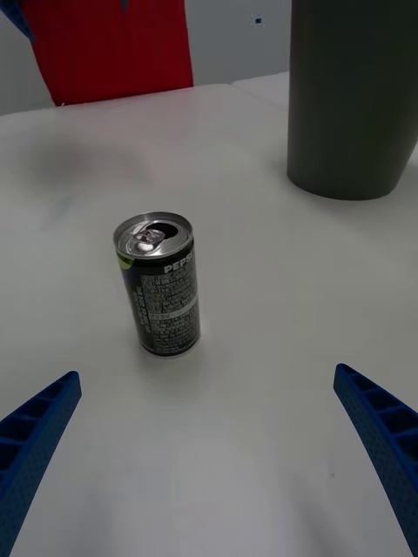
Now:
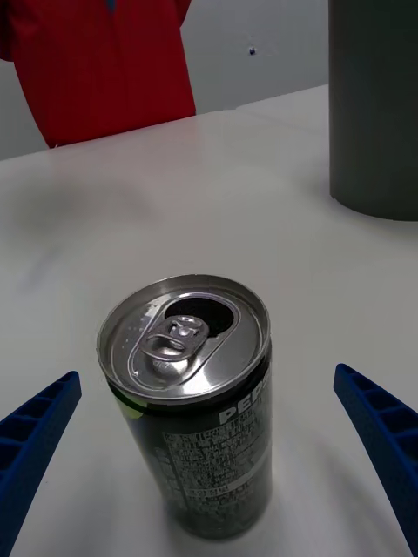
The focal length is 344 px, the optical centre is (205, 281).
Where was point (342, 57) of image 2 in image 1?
[294, 71]
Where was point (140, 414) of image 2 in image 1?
[130, 266]
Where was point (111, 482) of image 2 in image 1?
[109, 331]
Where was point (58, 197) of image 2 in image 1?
[69, 154]
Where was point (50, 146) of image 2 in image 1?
[57, 104]
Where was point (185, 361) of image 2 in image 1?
[152, 246]
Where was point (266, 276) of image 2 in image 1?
[222, 228]
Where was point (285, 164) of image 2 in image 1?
[258, 143]
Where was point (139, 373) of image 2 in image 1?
[131, 249]
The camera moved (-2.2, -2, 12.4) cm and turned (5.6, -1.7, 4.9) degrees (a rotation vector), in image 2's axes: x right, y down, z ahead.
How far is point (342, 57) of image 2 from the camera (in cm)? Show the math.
Match in image 1: (294, 71)
Lens distortion: small
Corrected for the turn = (294, 71) rotated by (-5.6, 1.7, -4.9) degrees = (284, 107)
Disparity in x = 284 − 342 = -58 px
Pixels from centre = 284 − 205 = 79 px
Depth = (focal length × move right − pixels from centre × move ahead) ÷ disparity = (344 × (-2.2) − 79 × 12.4) ÷ (-58) = (-756.8 − 979.6) ÷ (-58) = -1736.4 ÷ (-58) = 29.9 cm
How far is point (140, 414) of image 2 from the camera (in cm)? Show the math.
Match in image 1: (130, 266)
Lens distortion: small
Corrected for the turn = (130, 266) rotated by (-5.6, 1.7, -4.9) degrees = (141, 306)
Disparity in y = 306 − 414 = -108 px
Pixels from centre = 306 − 281 = 25 px
Depth = (focal length × move down − pixels from centre × move ahead) ÷ disparity = (344 × (-2) − 25 × 12.4) ÷ (-108) = (-688 − 310) ÷ (-108) = -998 ÷ (-108) = 9.2 cm
